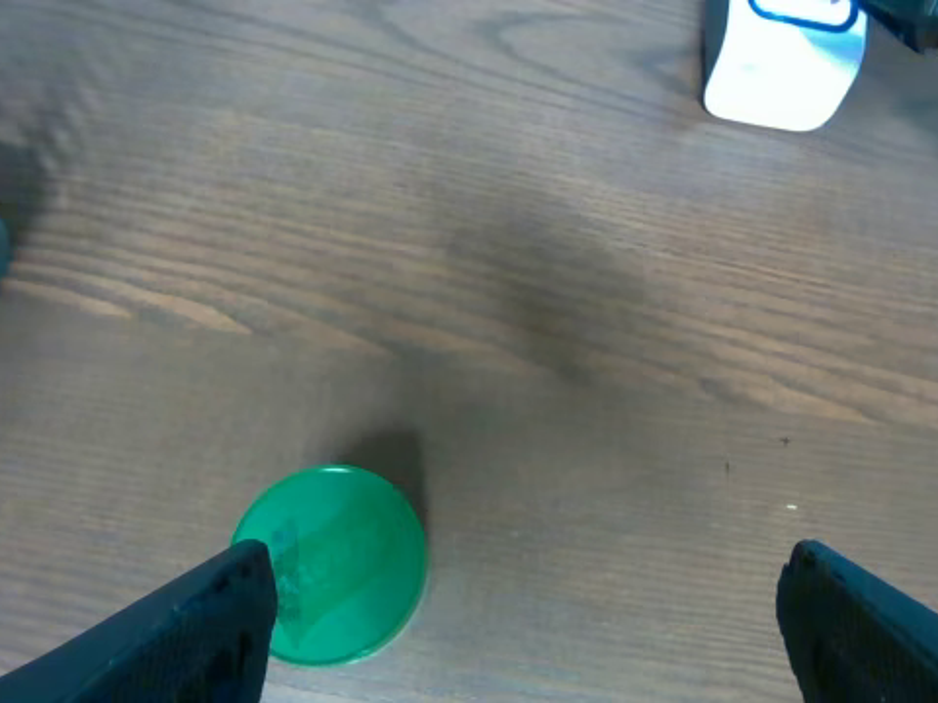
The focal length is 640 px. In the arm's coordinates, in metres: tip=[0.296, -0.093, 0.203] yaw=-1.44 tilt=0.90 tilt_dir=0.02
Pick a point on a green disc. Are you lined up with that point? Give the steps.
Green disc: pixel (333, 520)
Spot straight below the gripper: (449, 622)
Gap right in the picture: about -0.045 m
Gap up in the picture: about 0.028 m
Picture right, in the arm's axes = (cos(yaw), sin(yaw)) = (cos(-1.44), sin(-1.44)) = (0.130, -0.991)
Picture up, in the arm's axes = (-sin(yaw), cos(yaw)) = (0.991, 0.130)
Move = gap right * picture right + gap up * picture up = -0.045 * (0.130, -0.991) + 0.028 * (0.991, 0.130) = (0.022, 0.048) m
Target = tip + move = (0.296, -0.093) + (0.022, 0.048) = (0.318, -0.045) m
Distance to move = sqrt(0.022^2 + 0.048^2) = 0.053 m
Lined up (within 0.02 m)? 0.053 >= 0.02, so no
